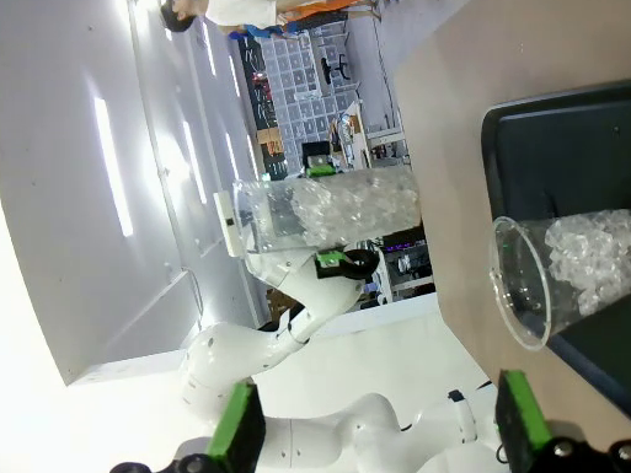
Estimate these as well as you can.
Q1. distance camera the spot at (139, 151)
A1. 3597 millimetres.

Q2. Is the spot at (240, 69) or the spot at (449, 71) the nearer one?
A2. The spot at (449, 71).

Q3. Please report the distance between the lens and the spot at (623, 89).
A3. 228 millimetres.

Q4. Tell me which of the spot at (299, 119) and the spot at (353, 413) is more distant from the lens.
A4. The spot at (299, 119).

